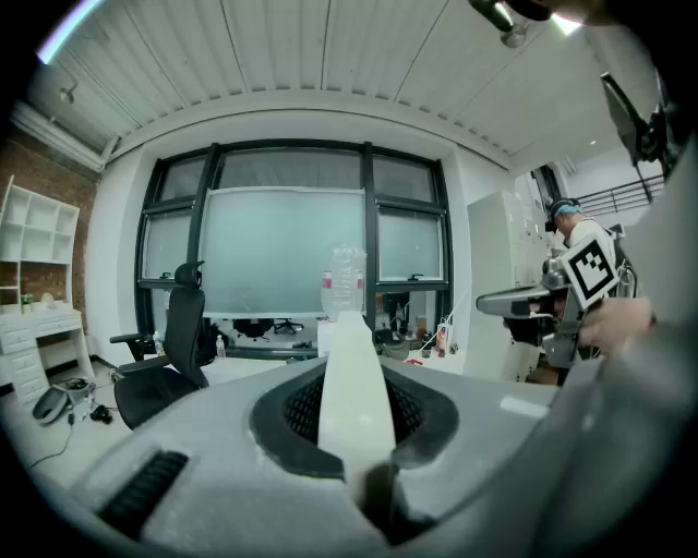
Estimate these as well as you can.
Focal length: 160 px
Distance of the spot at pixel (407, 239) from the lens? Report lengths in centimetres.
Approximately 165 cm.
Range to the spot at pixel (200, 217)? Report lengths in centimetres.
Approximately 123 cm.
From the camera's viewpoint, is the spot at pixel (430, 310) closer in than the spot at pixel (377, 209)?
No.
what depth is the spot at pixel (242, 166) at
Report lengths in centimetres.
Approximately 141 cm.
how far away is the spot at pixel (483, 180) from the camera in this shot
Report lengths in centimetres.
Approximately 154 cm.
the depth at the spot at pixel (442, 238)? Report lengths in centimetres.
Approximately 172 cm.
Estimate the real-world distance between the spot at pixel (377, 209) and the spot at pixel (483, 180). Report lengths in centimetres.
Approximately 149 cm.
